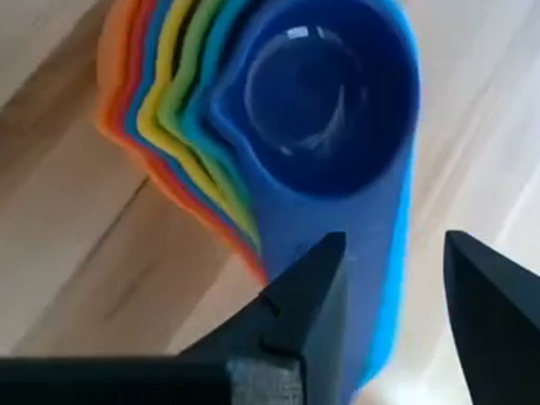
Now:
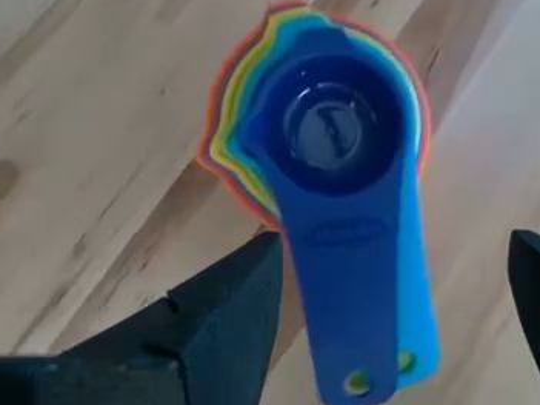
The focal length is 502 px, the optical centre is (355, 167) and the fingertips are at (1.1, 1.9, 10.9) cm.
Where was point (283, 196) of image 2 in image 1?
[266, 205]
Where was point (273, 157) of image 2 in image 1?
[251, 145]
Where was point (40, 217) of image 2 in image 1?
out of view
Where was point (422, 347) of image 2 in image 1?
[381, 353]
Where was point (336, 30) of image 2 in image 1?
out of view
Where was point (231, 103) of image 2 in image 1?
[177, 42]
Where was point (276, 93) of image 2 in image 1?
[258, 40]
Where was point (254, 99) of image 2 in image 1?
[230, 47]
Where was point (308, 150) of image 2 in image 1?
[268, 124]
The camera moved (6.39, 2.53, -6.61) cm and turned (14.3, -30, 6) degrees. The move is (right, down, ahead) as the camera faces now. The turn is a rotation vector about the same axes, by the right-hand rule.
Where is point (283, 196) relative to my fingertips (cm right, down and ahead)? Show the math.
Same point in image 1: (266, 205)
Lens distortion: small
Corrected for the turn = (266, 205) rotated by (-14.3, 30, -6) degrees = (553, 340)
Disparity in x = 553 - 283 = 270 px
Pixels from centre = 553 - 355 = 198 px
Depth = (focal length * move right - pixels from centre * move ahead) / disparity = (502 * 6.39 - 198 * (-6.61)) / 270 = (3207.78 - (-1308.78)) / 270 = 4516.56 / 270 = 16.7 cm
Right of the camera = (x - centre x) * depth / focal length = (283 - 355) * 16.7 / 502 = -2.4 cm
Down from the camera = (y - centre y) * depth / focal length = (196 - 167) * 16.7 / 502 = 1.0 cm
Offset = (right, down, depth) - fingertips = (-2.4, 1.0, 16.7) - (1.1, 1.9, 10.9) = (-3.5, -0.9, 5.8) cm
Is that point where the fingertips would close? no
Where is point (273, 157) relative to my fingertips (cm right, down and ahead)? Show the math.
Same point in image 1: (251, 145)
Lens distortion: small
Corrected for the turn = (251, 145) rotated by (-14.3, 30, -6) degrees = (528, 273)
Disparity in x = 528 - 273 = 255 px
Pixels from centre = 528 - 355 = 173 px
Depth = (focal length * move right - pixels from centre * move ahead) / disparity = (502 * 6.39 - 173 * (-6.61)) / 255 = (3207.78 - (-1143.53)) / 255 = 4351.31 / 255 = 17.1 cm
Right of the camera = (x - centre x) * depth / focal length = (273 - 355) * 17.1 / 502 = -2.8 cm
Down from the camera = (y - centre y) * depth / focal length = (157 - 167) * 17.1 / 502 = -0.3 cm
Offset = (right, down, depth) - fingertips = (-2.8, -0.3, 17.1) - (1.1, 1.9, 10.9) = (-3.9, -2.2, 6.2) cm
Is that point where the fingertips would close? no
